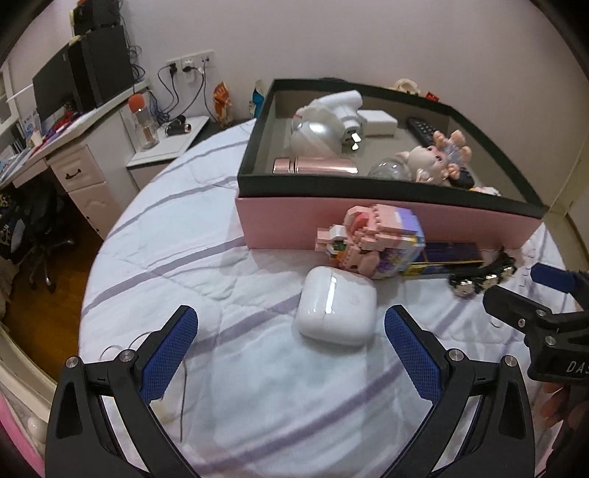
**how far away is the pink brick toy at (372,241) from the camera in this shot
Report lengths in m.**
0.106m

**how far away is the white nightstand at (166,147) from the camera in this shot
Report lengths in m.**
0.798m

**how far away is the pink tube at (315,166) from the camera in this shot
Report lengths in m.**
0.133m

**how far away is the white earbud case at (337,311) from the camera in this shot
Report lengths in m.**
0.110m

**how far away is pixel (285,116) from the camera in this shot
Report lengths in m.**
0.281m

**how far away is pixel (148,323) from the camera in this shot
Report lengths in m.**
0.115m

